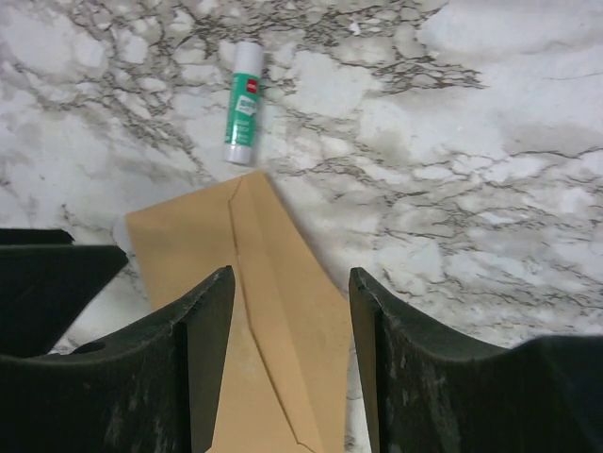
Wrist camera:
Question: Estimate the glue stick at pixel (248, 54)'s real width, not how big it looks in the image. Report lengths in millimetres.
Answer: About 19 millimetres across.

